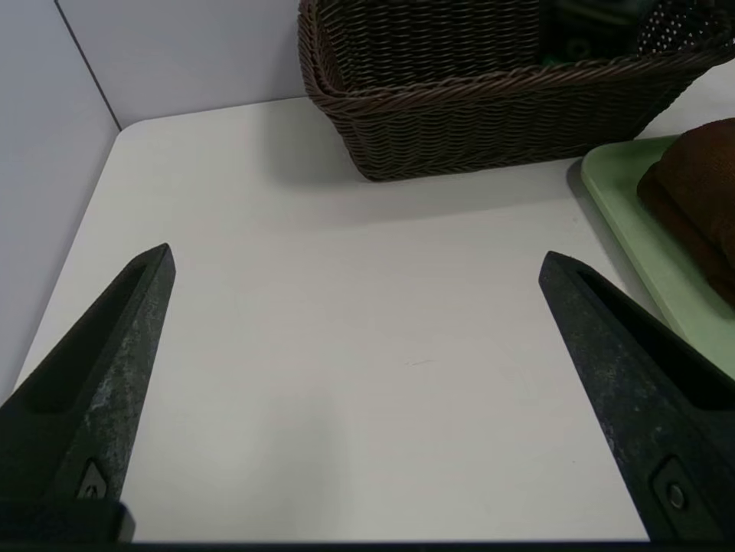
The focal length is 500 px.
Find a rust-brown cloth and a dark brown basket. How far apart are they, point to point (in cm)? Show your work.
Rust-brown cloth: at (725, 185), depth ~ 29.7 cm
Dark brown basket: at (439, 100), depth ~ 32.5 cm
Difference in the image plane ~ 17.8 cm
Depth difference = 32.5 - 29.7 = 2.8 cm
Straight-line distance = sqrt(difference in the image plane**2 + depth difference**2) = sqrt(17.8**2 + 2.8**2) = 18.0 cm
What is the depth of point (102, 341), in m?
0.086
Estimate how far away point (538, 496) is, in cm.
24.9
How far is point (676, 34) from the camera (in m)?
0.368
